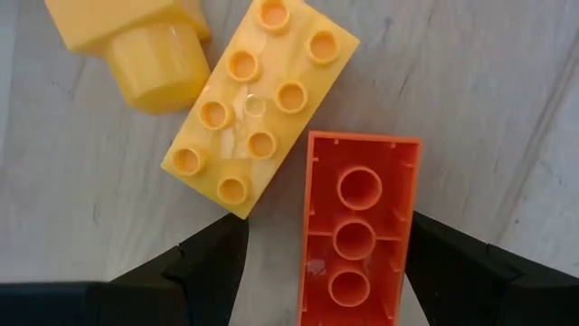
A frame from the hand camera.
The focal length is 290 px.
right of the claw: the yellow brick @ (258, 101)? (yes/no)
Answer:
no
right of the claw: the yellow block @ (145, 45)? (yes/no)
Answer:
no
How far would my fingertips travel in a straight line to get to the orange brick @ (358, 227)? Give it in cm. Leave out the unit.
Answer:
2.4
